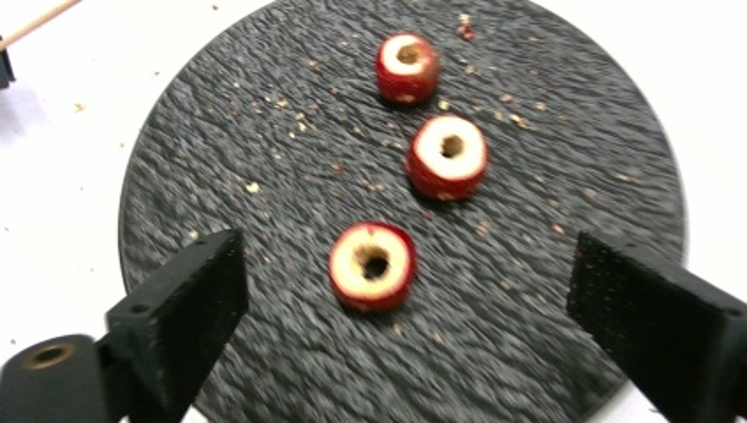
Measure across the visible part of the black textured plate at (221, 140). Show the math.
Actual span: about 20.5 cm
Opposite edges: (120, 211), (682, 211)
Apparent span = 682 - 120 = 562 px
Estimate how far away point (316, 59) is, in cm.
18.1
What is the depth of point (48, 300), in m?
0.16
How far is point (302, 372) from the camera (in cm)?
12.6
